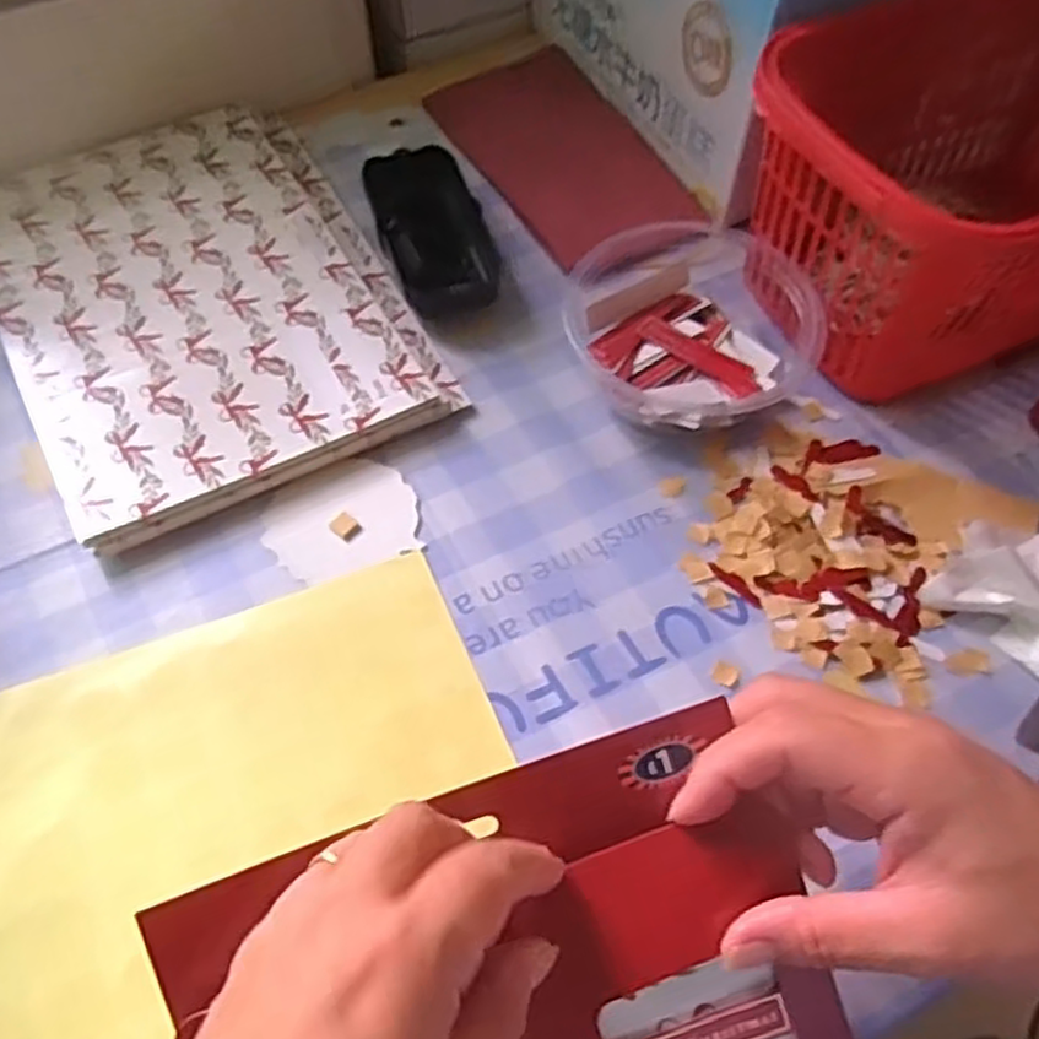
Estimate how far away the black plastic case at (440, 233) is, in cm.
46.9
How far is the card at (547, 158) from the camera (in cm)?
51.0
